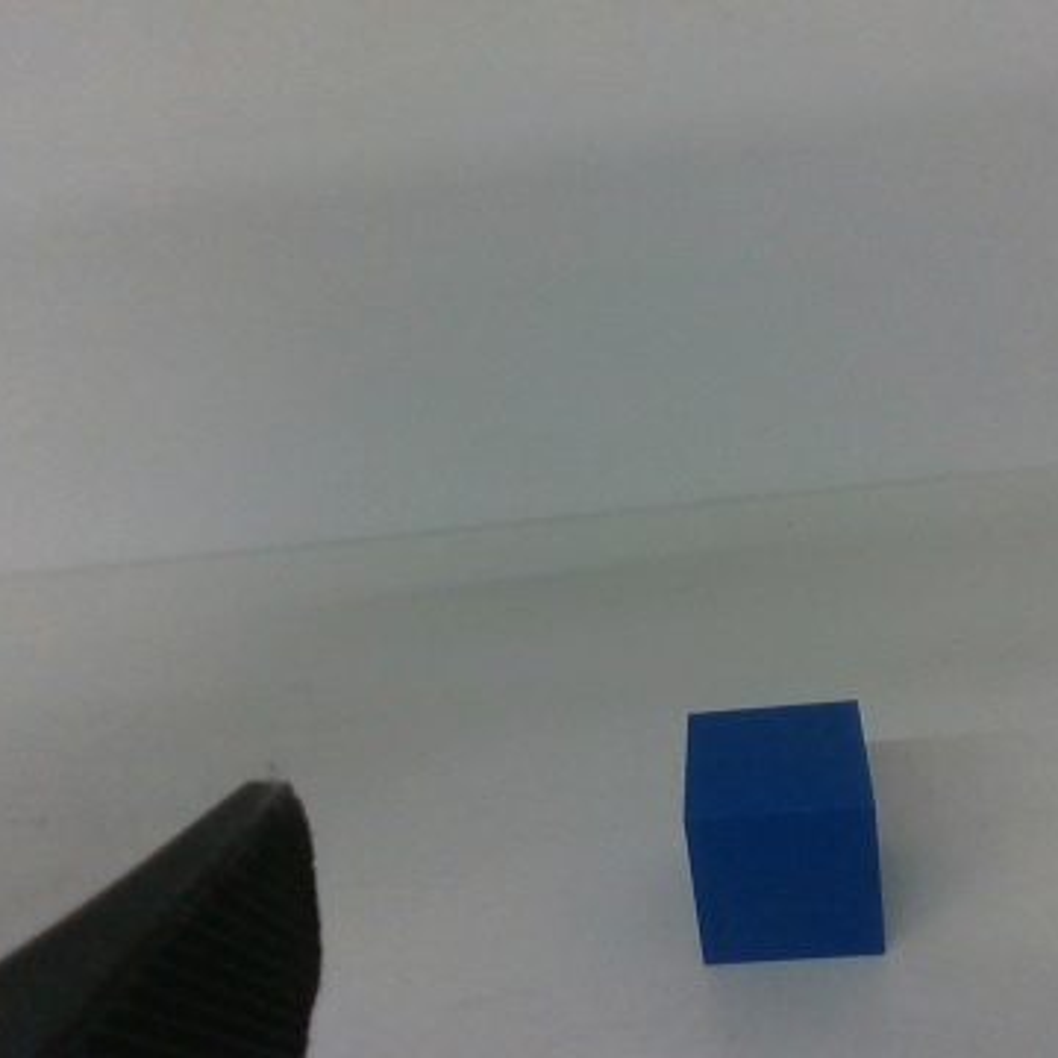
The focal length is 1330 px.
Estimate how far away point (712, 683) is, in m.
0.508
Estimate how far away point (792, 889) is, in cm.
35.2
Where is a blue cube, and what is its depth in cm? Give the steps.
Location: (780, 833)
Opposite edges: (771, 706), (792, 958)
Span in the image = √((792 − 771)² + (958 − 706)²) = 253 px
Real span ≈ 6.8 cm
Distance from the camera = focal length × real span ÷ span in the image = 1330 × 6.8 ÷ 253 = 35.7 cm
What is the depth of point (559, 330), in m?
0.635
